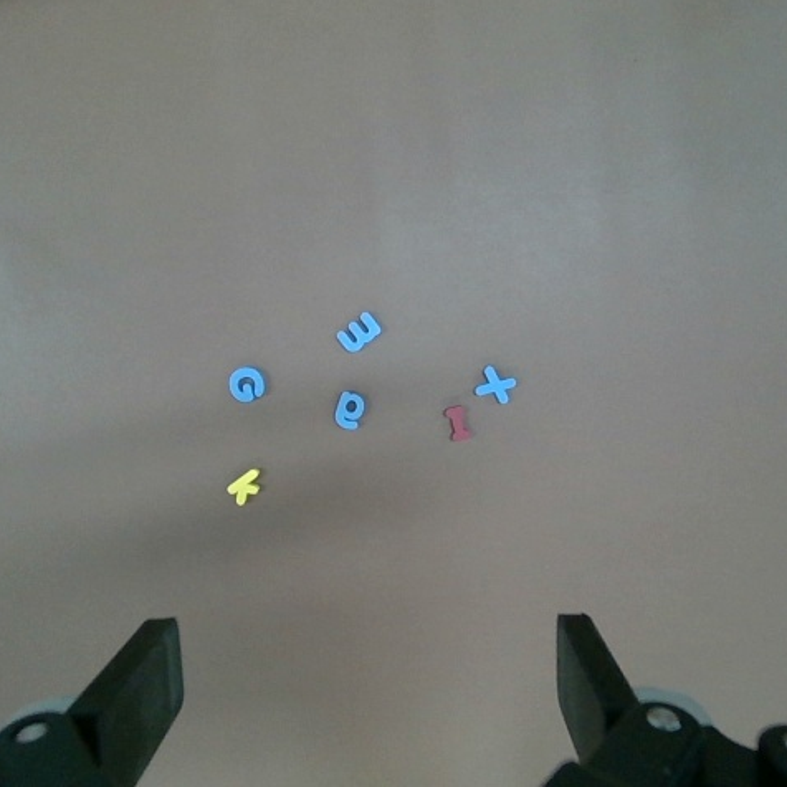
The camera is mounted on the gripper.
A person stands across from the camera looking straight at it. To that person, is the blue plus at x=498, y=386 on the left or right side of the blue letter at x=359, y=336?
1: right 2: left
2: left
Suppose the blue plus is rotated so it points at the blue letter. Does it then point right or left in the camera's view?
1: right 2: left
2: left
